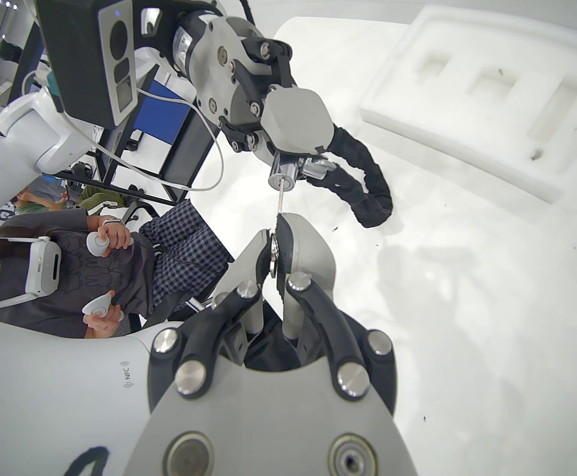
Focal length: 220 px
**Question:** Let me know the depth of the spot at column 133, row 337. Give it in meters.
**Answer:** Roughly 0.361 m

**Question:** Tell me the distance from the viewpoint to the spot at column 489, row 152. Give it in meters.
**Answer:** Roughly 0.250 m

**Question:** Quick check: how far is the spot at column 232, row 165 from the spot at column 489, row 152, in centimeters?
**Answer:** Roughly 53.6 cm

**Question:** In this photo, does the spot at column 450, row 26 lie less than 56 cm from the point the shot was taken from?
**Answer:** Yep

